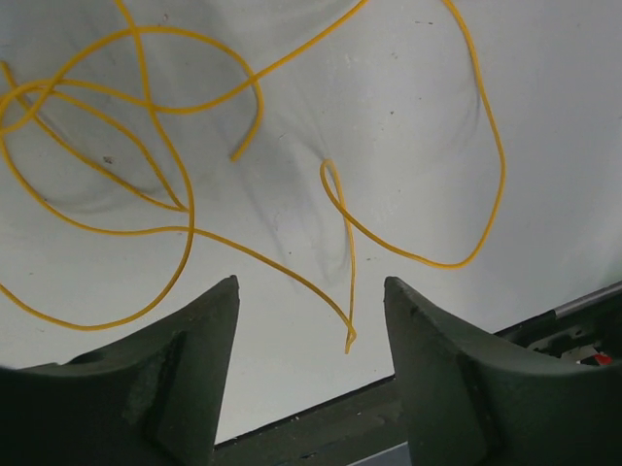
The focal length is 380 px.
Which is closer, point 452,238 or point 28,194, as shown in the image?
point 28,194

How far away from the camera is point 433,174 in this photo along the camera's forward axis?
0.663ft

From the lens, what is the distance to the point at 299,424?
324mm

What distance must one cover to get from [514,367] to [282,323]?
193 millimetres

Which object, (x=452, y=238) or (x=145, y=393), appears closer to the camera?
(x=145, y=393)

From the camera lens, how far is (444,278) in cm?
25.6

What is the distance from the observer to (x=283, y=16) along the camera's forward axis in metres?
0.142

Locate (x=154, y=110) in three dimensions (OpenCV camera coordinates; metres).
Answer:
(-0.064, -0.050, 0.151)

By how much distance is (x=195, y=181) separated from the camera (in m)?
0.173

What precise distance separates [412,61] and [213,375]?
14.7 centimetres

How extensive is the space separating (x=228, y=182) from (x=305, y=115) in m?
0.047

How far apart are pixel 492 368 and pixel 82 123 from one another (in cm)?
16.2

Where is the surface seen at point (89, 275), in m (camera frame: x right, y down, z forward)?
(-0.113, 0.020, 0.189)

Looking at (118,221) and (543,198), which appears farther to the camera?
(543,198)

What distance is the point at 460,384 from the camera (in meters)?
0.074

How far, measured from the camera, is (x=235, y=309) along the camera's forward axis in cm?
14.7

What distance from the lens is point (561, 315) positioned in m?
0.315

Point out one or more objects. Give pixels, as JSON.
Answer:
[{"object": "yellow cable", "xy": [352, 282]}]
